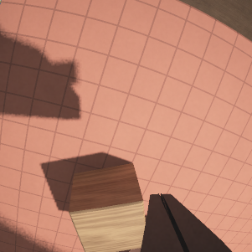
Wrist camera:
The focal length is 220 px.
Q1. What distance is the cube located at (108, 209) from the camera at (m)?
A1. 0.151

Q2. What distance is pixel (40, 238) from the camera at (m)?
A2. 0.229

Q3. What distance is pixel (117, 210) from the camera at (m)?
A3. 0.152

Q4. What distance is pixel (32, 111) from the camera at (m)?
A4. 0.175

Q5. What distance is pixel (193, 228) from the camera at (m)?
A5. 0.077

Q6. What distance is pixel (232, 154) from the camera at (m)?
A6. 0.215

